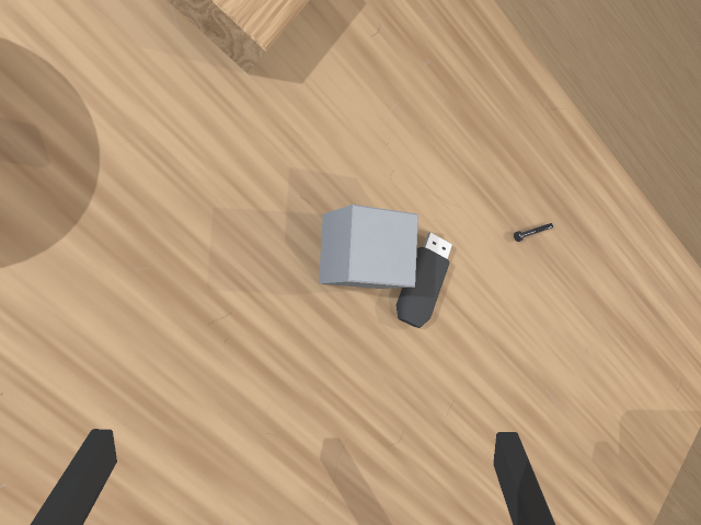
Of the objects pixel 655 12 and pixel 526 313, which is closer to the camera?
pixel 526 313

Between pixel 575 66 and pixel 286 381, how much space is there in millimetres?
1384

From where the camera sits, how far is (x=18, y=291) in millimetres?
237

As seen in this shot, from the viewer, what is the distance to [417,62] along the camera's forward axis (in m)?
0.323

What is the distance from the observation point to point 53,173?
24.5 cm

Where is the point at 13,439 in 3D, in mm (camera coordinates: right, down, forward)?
(-125, 66, 233)

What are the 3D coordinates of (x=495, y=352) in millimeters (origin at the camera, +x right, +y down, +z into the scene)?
(77, 48, 334)

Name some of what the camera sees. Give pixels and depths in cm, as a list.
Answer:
- bolt (520,235): 33.9 cm
- plug (427,282): 30.7 cm
- block (368,247): 26.7 cm

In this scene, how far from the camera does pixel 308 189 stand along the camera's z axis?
0.958 ft

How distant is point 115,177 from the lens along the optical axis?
25.5 centimetres

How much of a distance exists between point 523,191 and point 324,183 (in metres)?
0.120

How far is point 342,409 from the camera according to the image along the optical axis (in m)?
0.293

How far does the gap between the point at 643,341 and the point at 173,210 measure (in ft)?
0.948

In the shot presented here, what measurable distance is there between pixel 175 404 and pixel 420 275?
0.127m

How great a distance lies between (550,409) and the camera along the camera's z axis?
34.8 centimetres

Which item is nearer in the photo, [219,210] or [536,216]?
[219,210]

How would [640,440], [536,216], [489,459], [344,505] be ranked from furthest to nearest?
[640,440] > [536,216] > [489,459] > [344,505]

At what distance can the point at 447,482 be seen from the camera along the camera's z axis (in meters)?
0.316
